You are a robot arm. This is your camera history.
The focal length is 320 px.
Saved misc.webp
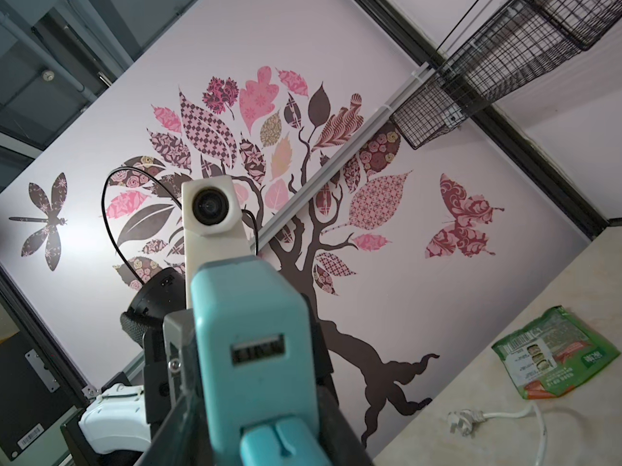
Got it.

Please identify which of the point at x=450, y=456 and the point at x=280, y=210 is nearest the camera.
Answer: the point at x=450, y=456
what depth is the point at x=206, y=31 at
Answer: roughly 71.7cm
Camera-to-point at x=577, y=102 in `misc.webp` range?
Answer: roughly 64.2cm
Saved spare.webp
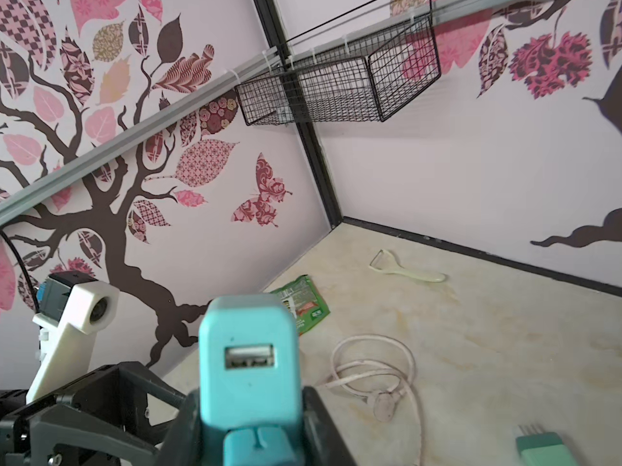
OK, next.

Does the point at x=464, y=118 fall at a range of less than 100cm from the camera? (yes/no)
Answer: yes
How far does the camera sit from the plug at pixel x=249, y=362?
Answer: roughly 8.0cm
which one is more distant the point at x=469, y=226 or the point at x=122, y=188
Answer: the point at x=469, y=226
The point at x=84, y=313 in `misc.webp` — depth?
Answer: roughly 66.3cm
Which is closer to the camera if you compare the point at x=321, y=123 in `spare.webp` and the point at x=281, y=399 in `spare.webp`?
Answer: the point at x=281, y=399 in `spare.webp`
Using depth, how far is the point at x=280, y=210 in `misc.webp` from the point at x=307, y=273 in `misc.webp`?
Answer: roughly 14.5cm
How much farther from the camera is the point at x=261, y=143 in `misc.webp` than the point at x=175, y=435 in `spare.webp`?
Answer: 65.6cm
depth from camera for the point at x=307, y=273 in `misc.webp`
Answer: roughly 73.1cm
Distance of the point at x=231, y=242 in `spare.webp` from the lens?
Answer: roughly 79.3cm
